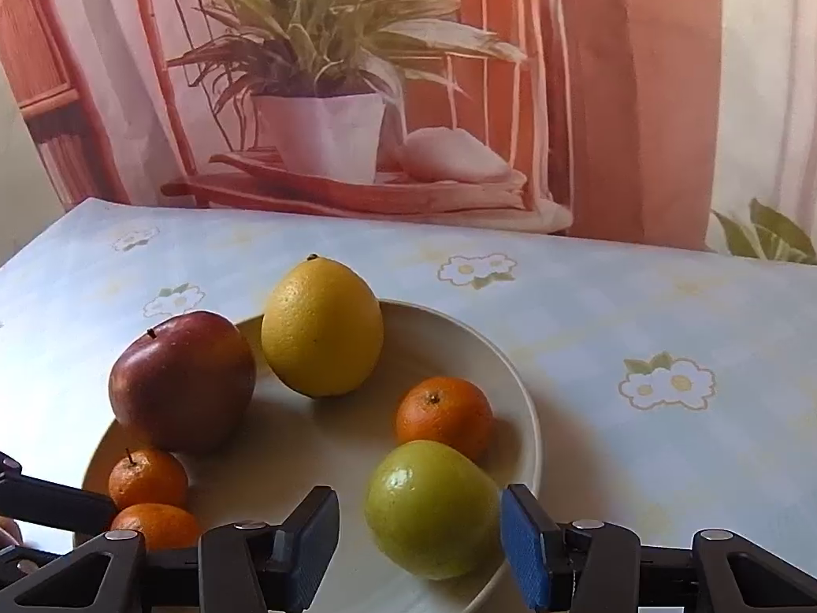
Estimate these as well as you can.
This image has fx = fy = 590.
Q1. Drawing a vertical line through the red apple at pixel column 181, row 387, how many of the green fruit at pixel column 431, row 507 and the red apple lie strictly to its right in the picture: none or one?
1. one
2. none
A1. 1

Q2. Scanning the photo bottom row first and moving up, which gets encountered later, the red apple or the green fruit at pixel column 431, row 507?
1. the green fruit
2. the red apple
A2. 2

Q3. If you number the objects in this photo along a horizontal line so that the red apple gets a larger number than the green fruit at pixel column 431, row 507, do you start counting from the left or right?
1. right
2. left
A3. 1

